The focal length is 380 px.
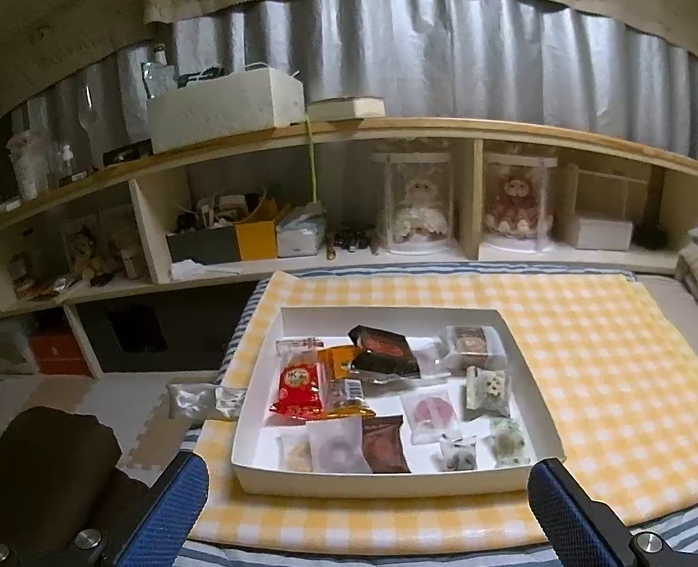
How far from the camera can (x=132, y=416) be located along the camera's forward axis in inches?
31.63

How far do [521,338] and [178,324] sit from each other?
745 millimetres

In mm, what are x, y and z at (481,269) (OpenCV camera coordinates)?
(248, -31, 723)

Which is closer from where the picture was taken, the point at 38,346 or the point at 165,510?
the point at 165,510

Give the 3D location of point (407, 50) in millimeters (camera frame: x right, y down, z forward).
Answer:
(133, -582, 850)

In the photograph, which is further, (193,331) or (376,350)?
(193,331)

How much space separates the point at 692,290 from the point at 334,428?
828 mm

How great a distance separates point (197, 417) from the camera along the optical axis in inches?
16.78

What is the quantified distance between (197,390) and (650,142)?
127.7 centimetres

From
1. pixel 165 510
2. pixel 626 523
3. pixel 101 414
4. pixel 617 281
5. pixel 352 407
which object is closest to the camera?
pixel 165 510

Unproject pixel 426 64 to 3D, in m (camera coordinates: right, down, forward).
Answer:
(0.179, -0.552, 0.864)

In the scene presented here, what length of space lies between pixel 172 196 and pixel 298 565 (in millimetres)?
826

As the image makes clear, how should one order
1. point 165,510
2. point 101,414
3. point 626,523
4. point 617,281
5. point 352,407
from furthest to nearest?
point 101,414, point 617,281, point 352,407, point 626,523, point 165,510

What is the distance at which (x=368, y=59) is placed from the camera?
0.850 m

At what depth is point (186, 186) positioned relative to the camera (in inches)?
36.30

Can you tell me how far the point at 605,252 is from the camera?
2.620ft

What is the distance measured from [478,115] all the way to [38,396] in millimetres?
1421

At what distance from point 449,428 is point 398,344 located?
134 mm

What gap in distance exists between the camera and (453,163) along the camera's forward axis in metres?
0.762

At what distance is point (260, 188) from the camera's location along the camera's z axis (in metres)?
0.964

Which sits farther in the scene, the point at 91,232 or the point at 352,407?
the point at 91,232

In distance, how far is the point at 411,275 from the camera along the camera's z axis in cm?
71.8

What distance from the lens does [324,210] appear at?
926 millimetres
